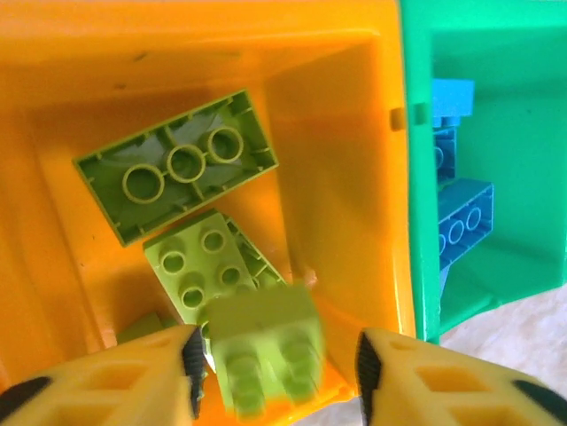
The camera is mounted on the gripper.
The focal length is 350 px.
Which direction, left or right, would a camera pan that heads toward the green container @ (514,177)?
right
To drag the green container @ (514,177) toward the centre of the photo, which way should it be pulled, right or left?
left
